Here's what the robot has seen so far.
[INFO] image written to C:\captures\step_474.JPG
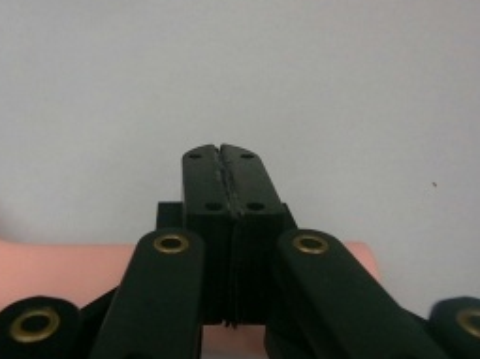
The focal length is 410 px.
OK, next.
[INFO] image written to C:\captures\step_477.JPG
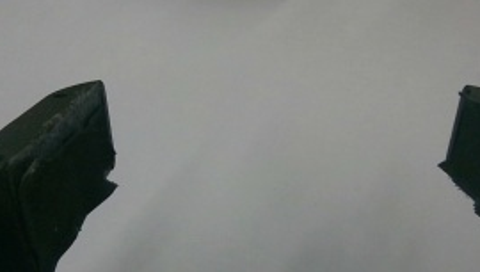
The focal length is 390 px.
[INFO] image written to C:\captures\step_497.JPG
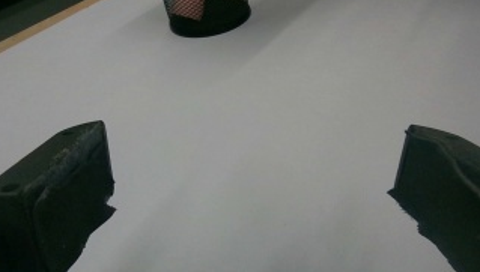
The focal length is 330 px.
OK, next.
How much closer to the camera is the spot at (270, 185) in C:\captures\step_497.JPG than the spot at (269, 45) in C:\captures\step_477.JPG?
6 centimetres
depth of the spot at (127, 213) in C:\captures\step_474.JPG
14 centimetres
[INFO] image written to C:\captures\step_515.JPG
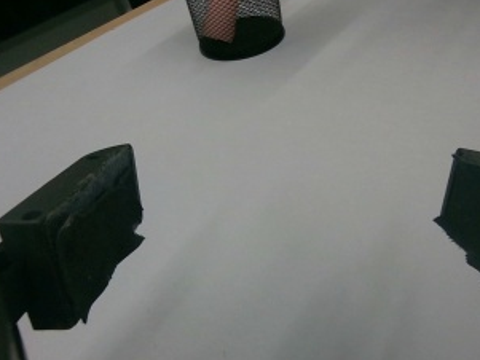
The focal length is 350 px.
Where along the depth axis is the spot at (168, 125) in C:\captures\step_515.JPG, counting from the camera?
26 centimetres
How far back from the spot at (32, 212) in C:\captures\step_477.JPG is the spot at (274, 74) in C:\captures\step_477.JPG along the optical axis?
15 centimetres
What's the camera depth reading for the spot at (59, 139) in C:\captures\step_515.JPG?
28 centimetres
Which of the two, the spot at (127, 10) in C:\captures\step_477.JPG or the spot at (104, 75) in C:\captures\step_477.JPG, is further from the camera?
the spot at (127, 10) in C:\captures\step_477.JPG
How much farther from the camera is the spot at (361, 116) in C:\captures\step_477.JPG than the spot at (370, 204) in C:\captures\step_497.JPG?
3 centimetres
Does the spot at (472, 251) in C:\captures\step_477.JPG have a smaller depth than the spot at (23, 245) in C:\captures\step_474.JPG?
no
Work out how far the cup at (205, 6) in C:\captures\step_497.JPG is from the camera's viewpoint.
33 centimetres
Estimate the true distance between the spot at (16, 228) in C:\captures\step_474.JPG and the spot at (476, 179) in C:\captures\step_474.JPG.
16 centimetres
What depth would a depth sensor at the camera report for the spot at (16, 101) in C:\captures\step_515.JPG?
34 centimetres
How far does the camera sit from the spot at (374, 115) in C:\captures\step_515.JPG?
22 centimetres
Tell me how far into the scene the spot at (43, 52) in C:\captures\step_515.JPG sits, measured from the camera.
155 centimetres
